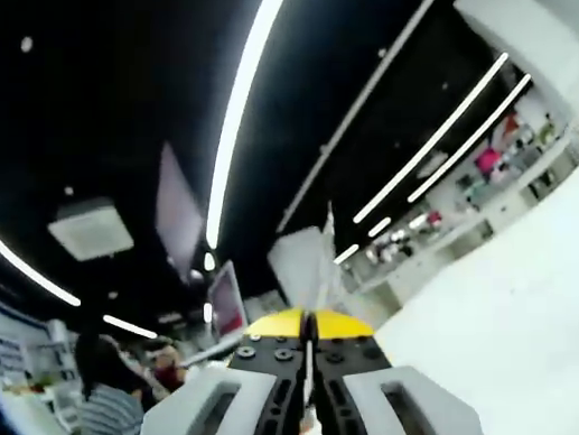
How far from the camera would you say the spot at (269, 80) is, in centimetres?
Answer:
208.8
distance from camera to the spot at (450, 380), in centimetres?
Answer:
17.9
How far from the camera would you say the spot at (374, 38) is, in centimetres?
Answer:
188.2
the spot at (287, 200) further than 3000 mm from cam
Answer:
yes
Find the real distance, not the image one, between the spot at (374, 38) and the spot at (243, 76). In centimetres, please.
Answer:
150.7
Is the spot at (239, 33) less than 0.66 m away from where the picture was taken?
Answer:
no
